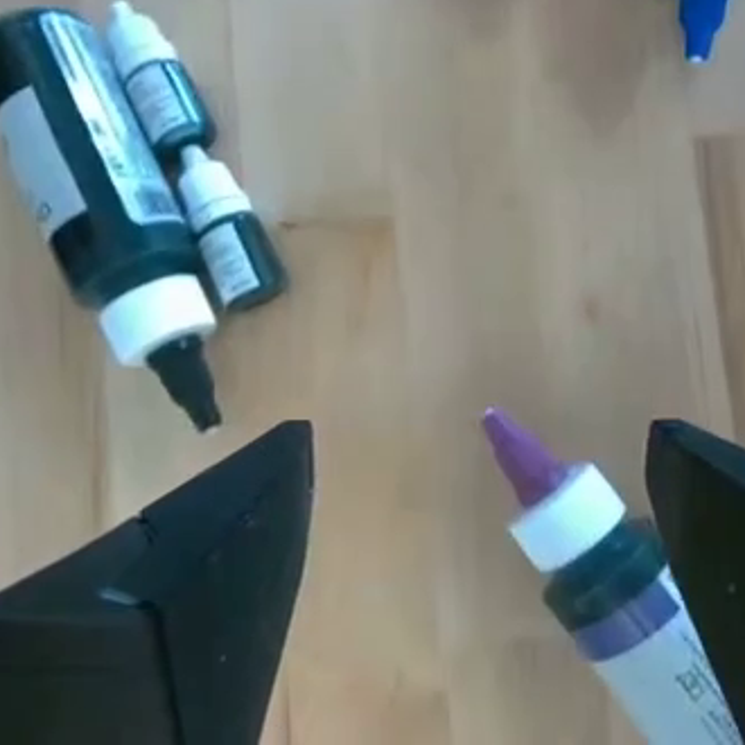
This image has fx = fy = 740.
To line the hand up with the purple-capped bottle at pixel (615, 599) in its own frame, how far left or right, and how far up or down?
33 mm to the right; 62 mm down

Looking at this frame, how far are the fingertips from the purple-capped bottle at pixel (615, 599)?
approx 84 mm

